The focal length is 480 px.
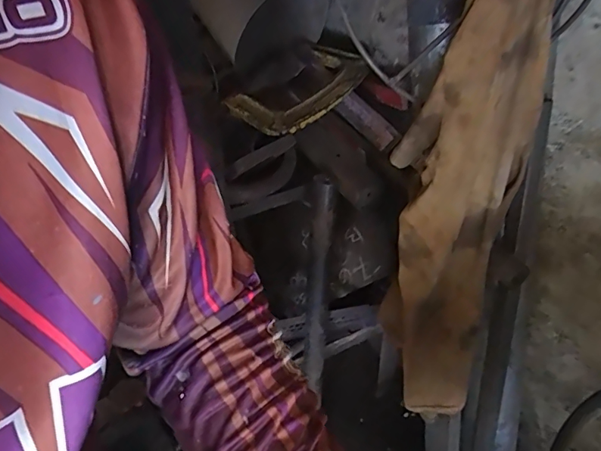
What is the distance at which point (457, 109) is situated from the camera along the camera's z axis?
447mm

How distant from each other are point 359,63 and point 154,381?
0.642m

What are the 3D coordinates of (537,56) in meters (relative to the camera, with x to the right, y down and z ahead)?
(0.197, -0.141, 0.396)

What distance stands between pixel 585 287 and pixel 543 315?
10.9 centimetres

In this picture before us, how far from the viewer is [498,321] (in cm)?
66.2

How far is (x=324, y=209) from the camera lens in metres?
0.696

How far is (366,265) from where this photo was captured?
36.89 inches

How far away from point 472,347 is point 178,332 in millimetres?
478

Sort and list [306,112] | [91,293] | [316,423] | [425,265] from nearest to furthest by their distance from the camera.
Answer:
[91,293] < [316,423] < [425,265] < [306,112]

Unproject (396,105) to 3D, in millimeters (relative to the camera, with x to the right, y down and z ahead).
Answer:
(146, -183, 725)

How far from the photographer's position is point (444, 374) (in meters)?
0.690

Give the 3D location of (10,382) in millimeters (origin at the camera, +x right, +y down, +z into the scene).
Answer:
(-116, 63, 190)

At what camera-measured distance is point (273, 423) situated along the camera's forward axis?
0.904ft

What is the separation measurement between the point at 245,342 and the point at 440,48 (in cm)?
43.7

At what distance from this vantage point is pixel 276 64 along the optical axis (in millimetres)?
899

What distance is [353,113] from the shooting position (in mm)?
793

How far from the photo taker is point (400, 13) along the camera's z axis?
0.787 metres

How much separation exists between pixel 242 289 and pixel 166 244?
0.223 ft

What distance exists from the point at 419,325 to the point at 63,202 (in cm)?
49.6

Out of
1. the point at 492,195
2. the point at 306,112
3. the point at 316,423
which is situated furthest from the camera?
the point at 306,112

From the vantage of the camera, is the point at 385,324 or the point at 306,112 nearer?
the point at 306,112

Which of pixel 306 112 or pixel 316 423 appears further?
pixel 306 112

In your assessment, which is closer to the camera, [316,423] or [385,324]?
[316,423]
